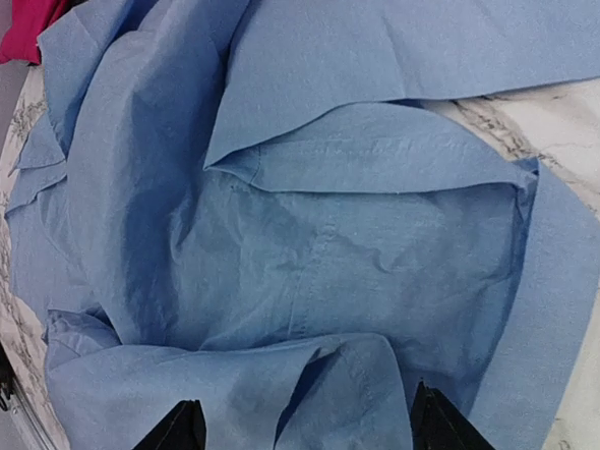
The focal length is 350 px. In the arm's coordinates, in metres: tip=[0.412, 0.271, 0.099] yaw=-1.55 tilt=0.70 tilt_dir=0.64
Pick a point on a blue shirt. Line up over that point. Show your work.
Blue shirt: at (386, 407)
Spot straight below the gripper: (355, 373)
Gap right in the image: about 0.014 m
Gap up in the image: about -0.017 m
Image right, in the arm's axes = (cos(yaw), sin(yaw)) = (cos(-1.55), sin(-1.55)) = (0.021, -1.000)
Image up, in the arm's axes = (-sin(yaw), cos(yaw)) = (1.000, 0.021)
Move = gap right * image right + gap up * image up = 0.014 * (0.021, -1.000) + (-0.017) * (1.000, 0.021) = (-0.017, -0.014) m
Goal = tip + move = (0.412, 0.271) + (-0.017, -0.014) = (0.395, 0.257) m
Length of the move = sqrt((-0.017)^2 + (-0.014)^2) = 0.022 m
Lined up already (within 0.02 m)? 0.022 >= 0.02, so no
